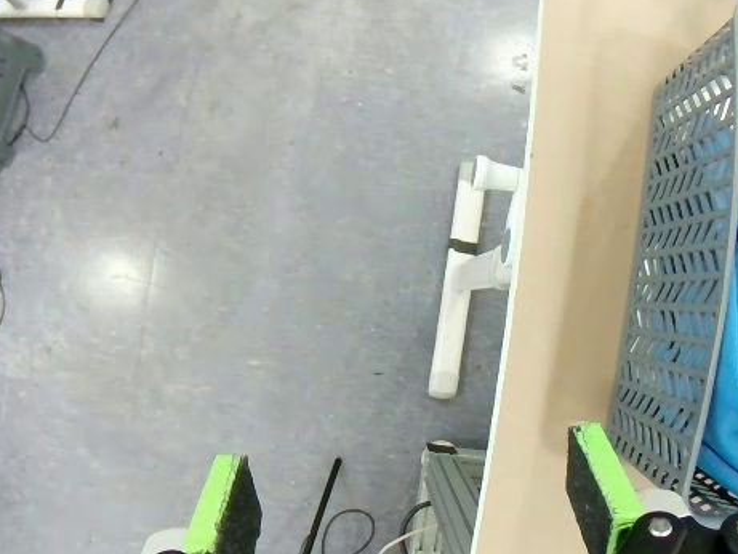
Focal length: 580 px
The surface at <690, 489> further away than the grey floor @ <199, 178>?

No

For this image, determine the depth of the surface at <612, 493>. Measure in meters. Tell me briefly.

The surface at <612, 493> has a depth from the camera of 0.102m.

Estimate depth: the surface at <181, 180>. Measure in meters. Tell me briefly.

The distance between the lens and the surface at <181, 180> is 1.266m.

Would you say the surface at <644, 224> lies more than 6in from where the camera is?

Yes

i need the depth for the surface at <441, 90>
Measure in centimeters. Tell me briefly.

From the viewpoint of this photo, the surface at <441, 90> is 126.7cm away.

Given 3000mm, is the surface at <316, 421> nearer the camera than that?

Yes

